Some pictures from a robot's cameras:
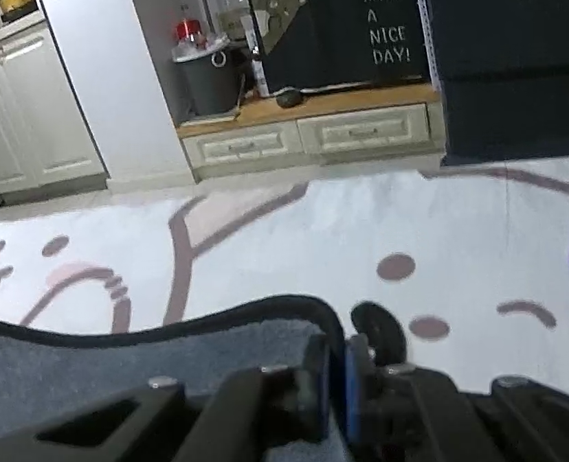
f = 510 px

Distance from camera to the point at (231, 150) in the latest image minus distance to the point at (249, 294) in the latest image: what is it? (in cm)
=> Roughly 177 cm.
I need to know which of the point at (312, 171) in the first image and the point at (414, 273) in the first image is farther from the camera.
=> The point at (312, 171) in the first image.
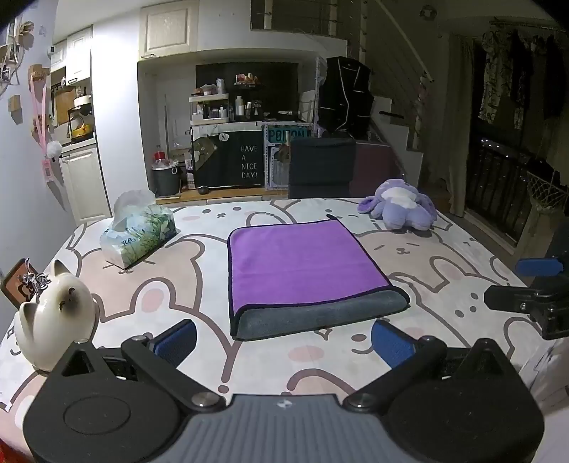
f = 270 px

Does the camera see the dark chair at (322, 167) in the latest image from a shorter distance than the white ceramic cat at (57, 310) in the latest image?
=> Nope.
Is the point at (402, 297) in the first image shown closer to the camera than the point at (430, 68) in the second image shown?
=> Yep.
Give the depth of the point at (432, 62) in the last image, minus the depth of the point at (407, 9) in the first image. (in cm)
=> 37 cm.
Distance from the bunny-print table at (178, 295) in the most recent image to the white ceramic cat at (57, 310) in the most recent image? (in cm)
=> Roughly 22 cm.
